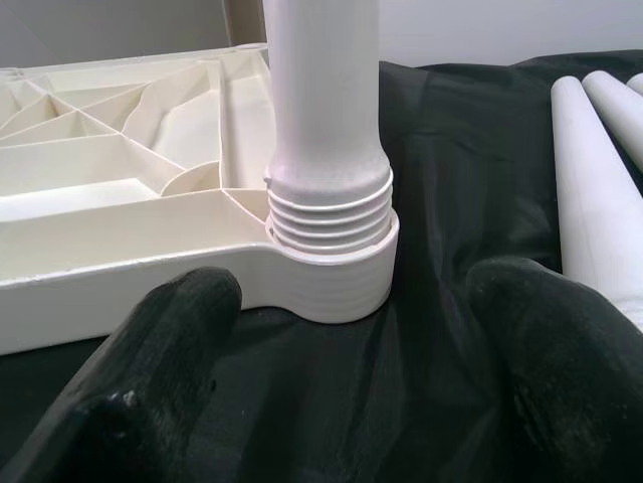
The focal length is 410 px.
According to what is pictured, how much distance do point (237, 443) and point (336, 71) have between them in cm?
11.1

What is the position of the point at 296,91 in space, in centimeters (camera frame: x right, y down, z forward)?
(-0.8, -4.2, 11.6)

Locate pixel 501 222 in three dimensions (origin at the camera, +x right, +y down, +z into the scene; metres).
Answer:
(0.088, -0.007, 0.198)

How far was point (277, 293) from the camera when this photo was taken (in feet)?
0.509

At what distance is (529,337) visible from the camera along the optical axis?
74mm

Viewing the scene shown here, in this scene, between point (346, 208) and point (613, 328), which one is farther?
point (346, 208)

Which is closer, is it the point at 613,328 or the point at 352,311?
the point at 613,328

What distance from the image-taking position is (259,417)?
126 millimetres

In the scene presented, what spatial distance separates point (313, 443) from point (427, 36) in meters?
0.472

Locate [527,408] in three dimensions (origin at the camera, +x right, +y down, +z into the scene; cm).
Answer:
(4.0, 3.4, 7.9)

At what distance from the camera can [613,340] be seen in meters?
0.061

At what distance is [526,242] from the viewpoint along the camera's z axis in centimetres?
18.8

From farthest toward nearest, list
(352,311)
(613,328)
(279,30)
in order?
(352,311) → (279,30) → (613,328)

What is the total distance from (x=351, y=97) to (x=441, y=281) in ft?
0.284

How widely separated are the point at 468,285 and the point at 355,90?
0.205 feet

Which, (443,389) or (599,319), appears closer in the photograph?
(599,319)

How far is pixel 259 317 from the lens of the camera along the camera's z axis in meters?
0.161

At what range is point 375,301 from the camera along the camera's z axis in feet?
0.507

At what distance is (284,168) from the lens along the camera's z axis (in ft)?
0.426

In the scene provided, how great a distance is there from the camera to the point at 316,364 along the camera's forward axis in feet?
0.463

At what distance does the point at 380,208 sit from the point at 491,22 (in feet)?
1.375

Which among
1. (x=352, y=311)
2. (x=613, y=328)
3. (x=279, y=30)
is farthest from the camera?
(x=352, y=311)
